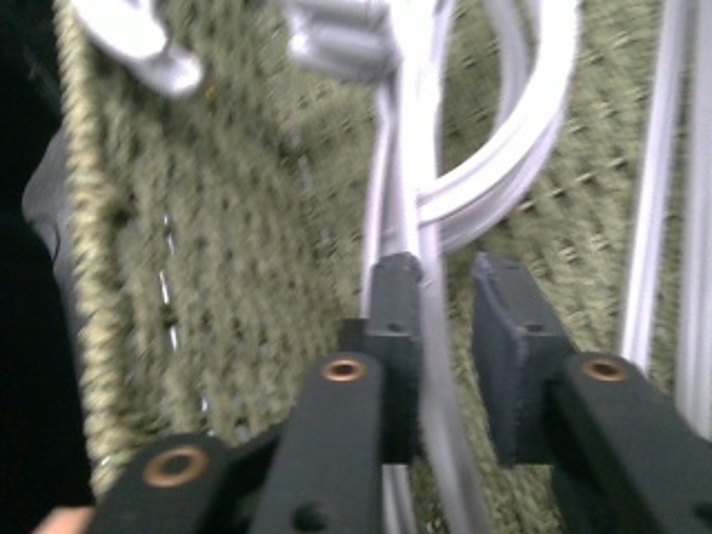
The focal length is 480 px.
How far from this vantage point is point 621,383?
6.5cm

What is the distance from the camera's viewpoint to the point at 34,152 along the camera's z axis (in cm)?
123.3

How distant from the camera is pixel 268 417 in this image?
12.8 centimetres

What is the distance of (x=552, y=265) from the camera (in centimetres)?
17.2

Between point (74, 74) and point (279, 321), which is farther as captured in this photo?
point (279, 321)

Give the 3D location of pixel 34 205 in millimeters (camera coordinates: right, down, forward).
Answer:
(-847, -162, 1342)

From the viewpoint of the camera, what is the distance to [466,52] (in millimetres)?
208

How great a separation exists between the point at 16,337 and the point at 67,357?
0.124 metres

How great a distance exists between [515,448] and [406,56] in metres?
0.099

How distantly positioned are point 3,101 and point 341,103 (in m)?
1.177

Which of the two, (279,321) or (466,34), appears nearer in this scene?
(279,321)

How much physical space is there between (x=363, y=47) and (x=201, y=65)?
9.0cm

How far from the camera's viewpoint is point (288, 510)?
49mm

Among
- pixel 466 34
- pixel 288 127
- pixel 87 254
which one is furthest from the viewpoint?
pixel 288 127

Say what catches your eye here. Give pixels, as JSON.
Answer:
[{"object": "thin hanger bar", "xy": [401, 156]}]

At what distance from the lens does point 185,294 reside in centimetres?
12.1

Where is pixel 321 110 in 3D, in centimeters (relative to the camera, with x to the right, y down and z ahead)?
(-1.6, -7.5, 23.4)

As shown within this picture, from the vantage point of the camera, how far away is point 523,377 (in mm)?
73
